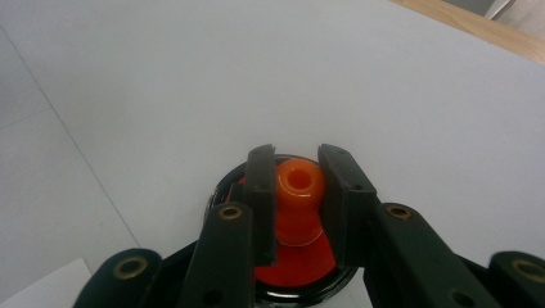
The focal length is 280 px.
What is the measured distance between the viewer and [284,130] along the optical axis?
6.48 inches

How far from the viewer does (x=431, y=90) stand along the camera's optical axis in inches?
7.61

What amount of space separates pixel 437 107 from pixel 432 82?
0.026 meters

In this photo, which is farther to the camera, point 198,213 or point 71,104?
point 71,104

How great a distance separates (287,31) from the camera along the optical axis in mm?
231

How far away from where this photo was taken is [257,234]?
2.90 inches

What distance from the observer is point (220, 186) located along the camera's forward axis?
0.110 meters

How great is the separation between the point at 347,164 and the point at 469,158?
0.378 feet

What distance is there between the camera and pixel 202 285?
47 millimetres

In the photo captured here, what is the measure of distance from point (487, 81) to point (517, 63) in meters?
0.043

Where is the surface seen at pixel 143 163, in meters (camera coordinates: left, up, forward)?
(0.068, -0.005, 0.147)

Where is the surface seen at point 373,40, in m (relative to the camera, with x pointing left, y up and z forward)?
(-0.083, 0.093, 0.229)

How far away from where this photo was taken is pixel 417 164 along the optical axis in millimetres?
153

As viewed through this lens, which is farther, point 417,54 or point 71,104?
point 417,54

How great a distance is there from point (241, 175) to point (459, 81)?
18.1cm

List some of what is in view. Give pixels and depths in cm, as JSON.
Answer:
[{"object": "orange nozzle", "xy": [297, 193], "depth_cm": 8.8}]

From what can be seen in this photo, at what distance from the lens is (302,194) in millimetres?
88

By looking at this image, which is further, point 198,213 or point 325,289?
point 198,213
